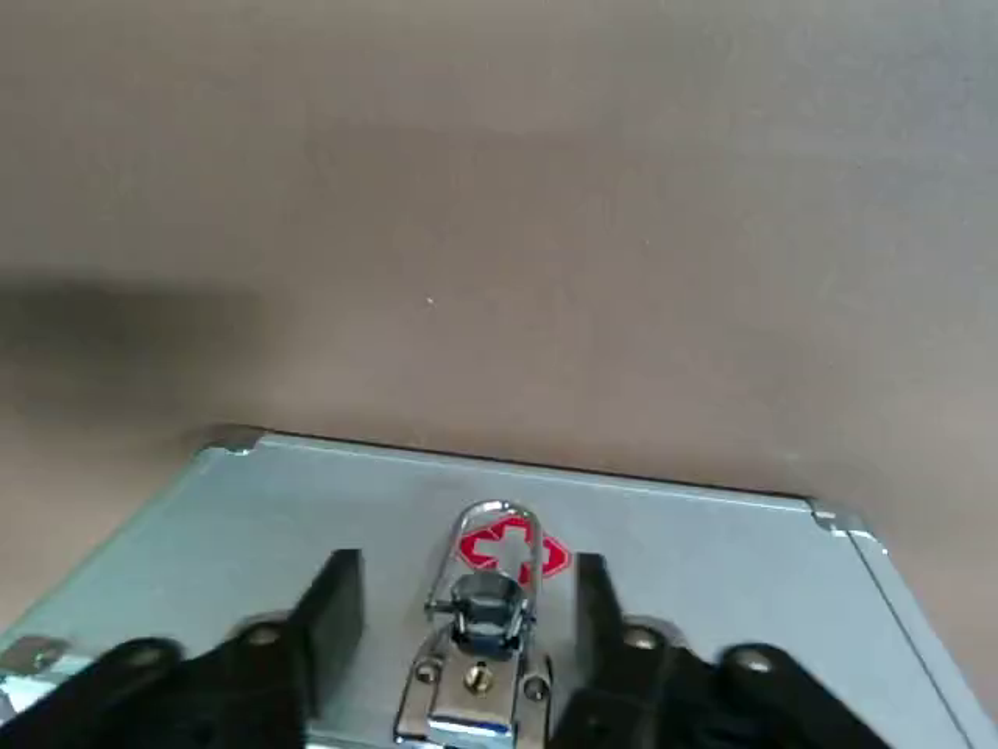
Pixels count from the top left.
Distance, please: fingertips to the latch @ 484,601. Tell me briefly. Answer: Distance is 19 millimetres.
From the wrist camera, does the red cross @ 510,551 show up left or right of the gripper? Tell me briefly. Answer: Confirmed: right.
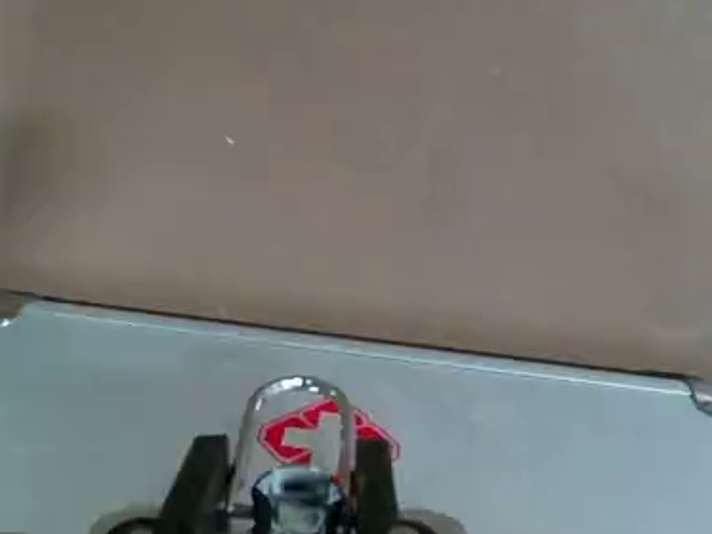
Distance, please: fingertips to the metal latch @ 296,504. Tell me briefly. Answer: Distance is 24 millimetres.
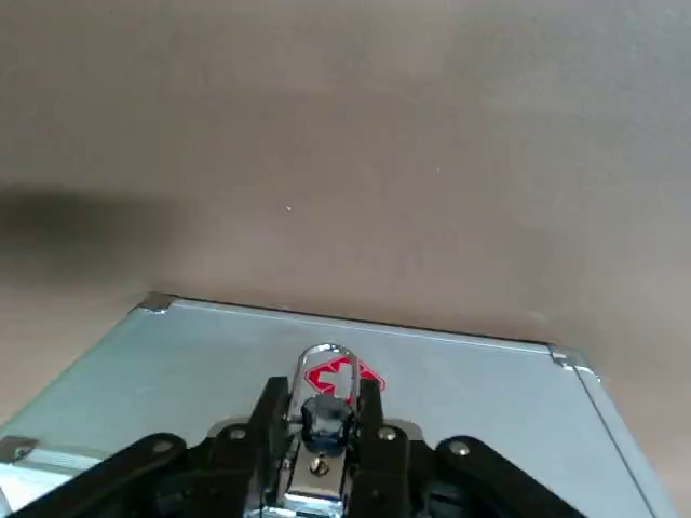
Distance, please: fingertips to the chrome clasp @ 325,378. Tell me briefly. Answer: Distance is 27 millimetres.
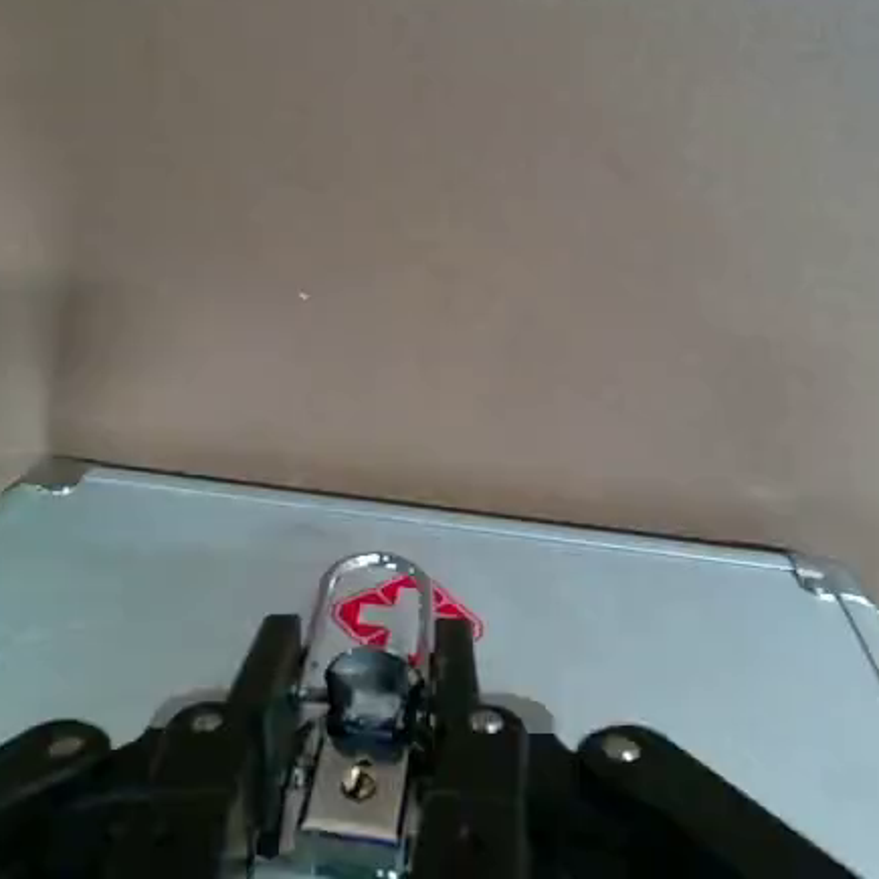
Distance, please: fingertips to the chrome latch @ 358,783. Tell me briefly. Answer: Distance is 32 millimetres.
